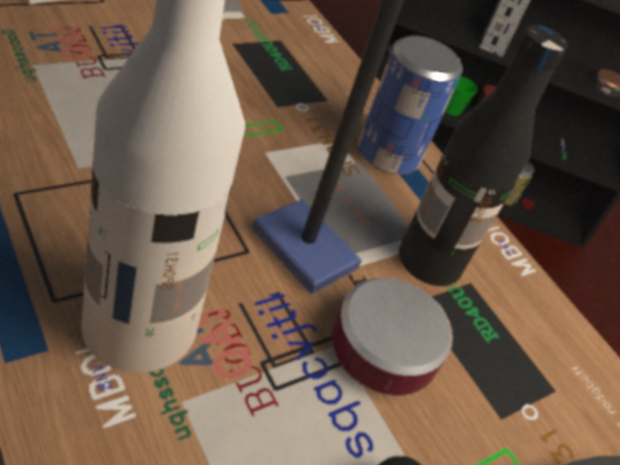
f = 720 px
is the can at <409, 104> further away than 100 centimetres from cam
no
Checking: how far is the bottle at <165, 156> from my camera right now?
35.6 centimetres
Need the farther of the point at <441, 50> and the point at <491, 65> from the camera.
the point at <491, 65>
